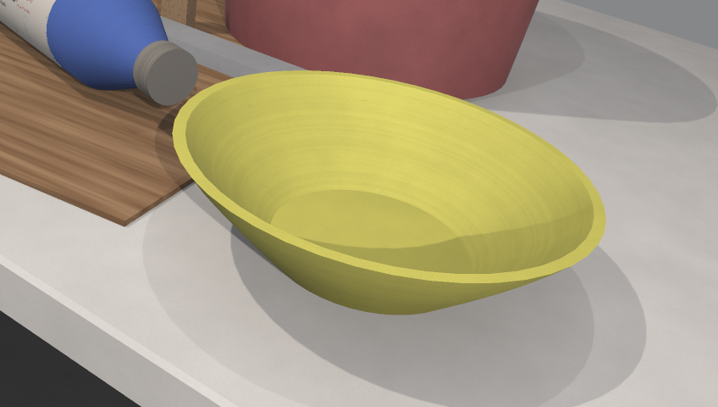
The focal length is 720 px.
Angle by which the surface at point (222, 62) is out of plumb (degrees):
1
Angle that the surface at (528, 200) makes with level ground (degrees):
49
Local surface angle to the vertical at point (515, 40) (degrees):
5
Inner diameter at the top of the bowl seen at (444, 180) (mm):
170
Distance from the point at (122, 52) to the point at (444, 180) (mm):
175
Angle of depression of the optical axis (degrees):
29
